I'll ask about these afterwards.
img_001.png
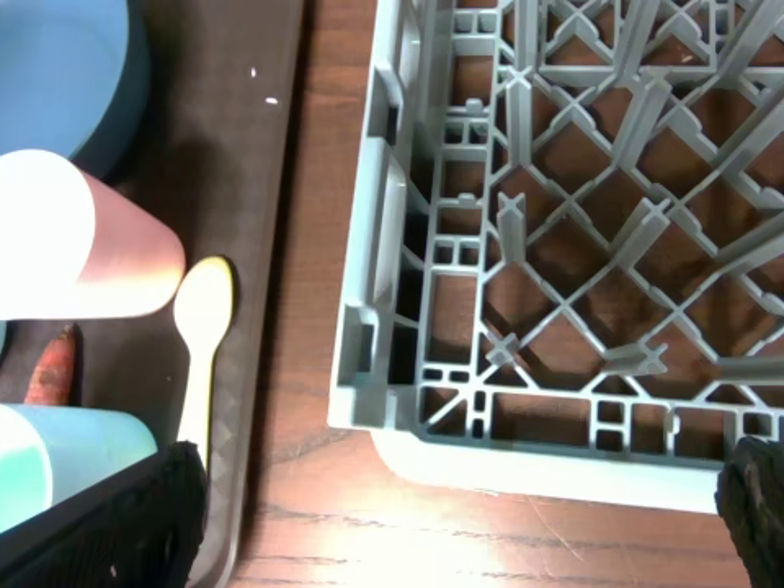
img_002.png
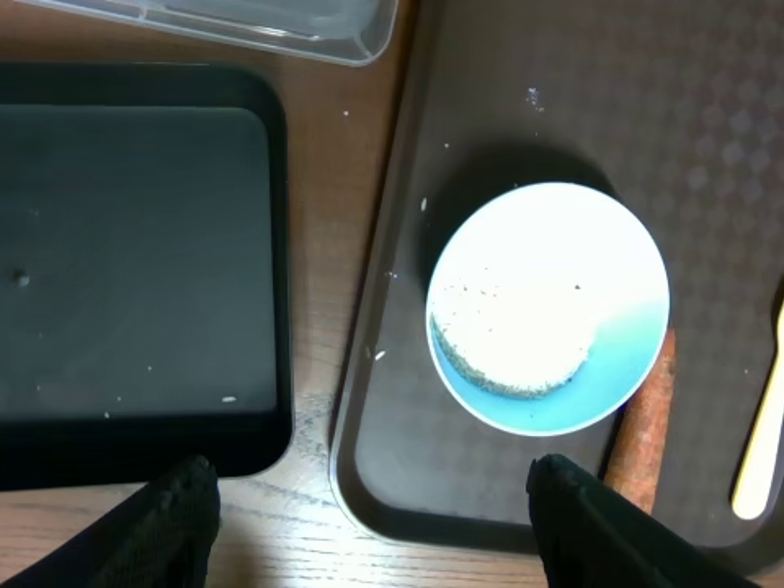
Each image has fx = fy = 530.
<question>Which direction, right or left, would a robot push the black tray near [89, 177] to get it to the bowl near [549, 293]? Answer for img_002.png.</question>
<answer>right</answer>
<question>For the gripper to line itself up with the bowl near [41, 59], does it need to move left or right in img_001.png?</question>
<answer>left</answer>
